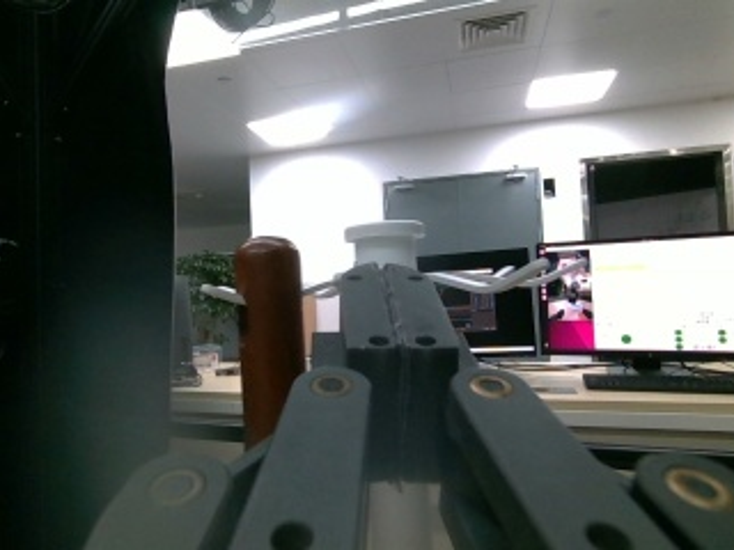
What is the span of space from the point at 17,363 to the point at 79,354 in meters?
0.157

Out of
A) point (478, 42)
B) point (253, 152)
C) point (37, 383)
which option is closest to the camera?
point (37, 383)

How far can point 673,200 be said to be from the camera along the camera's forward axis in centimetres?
385.7

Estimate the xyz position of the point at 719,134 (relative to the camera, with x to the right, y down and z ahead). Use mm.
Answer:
(2550, -1027, 3760)

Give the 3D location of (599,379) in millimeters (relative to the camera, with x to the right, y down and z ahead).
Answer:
(640, 288, 1415)

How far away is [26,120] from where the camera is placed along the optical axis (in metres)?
1.294

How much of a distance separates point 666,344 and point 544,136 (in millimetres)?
3013

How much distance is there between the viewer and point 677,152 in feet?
12.515

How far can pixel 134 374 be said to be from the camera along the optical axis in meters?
1.274

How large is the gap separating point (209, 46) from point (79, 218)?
2.033 metres

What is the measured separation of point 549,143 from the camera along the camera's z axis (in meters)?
4.097

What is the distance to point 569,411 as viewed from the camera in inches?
49.77

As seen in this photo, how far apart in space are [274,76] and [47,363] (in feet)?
9.036

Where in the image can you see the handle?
(269, 333)

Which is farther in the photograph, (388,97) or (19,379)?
(388,97)

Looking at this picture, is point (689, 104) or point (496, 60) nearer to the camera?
point (496, 60)

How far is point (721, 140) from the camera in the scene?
147.98 inches

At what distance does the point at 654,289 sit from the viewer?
57.51 inches
